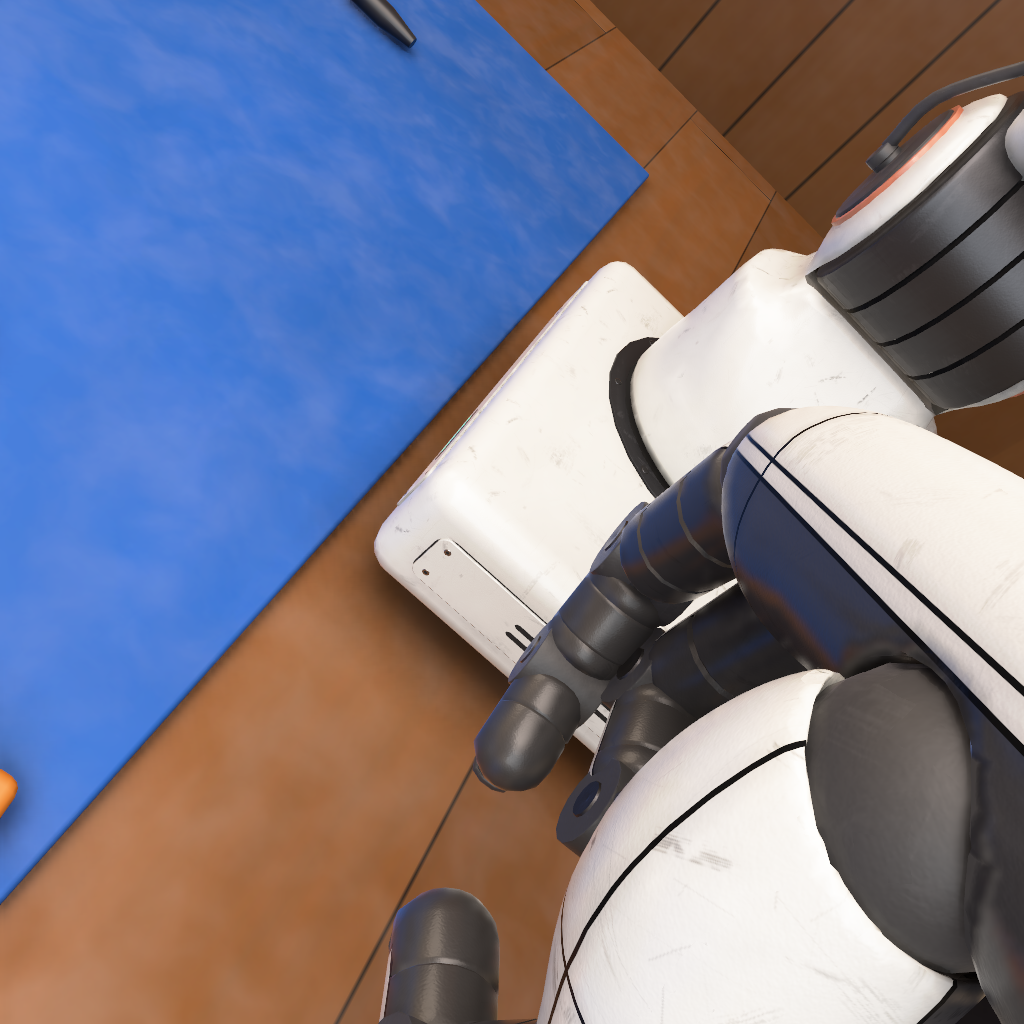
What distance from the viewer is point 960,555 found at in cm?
10.6

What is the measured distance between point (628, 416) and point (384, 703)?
208 millimetres

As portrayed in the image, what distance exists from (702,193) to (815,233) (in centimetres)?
23.1

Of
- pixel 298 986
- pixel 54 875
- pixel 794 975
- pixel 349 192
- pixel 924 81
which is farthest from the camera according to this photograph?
pixel 924 81

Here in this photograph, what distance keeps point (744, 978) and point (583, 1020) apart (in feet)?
0.079

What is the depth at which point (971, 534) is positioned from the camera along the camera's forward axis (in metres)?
0.107

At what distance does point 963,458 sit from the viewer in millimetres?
126

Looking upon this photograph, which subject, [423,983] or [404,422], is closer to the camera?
[423,983]

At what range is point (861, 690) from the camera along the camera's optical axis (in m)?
0.103

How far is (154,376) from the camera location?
48.0cm

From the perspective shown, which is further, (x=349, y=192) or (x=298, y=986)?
(x=349, y=192)

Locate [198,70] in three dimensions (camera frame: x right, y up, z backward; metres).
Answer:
(-0.206, 0.290, -0.627)

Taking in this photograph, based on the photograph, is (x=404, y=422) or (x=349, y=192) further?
(x=349, y=192)

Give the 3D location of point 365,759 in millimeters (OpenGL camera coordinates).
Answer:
(-69, -116, -448)

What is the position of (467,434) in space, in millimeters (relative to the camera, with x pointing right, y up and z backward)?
(-22, 38, -471)

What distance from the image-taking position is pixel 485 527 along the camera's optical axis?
436 mm

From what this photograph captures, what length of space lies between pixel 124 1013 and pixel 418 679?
0.198 meters

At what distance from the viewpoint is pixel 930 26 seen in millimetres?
1303

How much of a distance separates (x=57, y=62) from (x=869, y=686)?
0.610 m

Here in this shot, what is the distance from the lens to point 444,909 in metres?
0.187

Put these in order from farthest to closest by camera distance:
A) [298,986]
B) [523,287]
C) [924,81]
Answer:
[924,81] → [523,287] → [298,986]

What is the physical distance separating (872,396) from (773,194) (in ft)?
2.600

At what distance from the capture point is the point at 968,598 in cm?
10.0
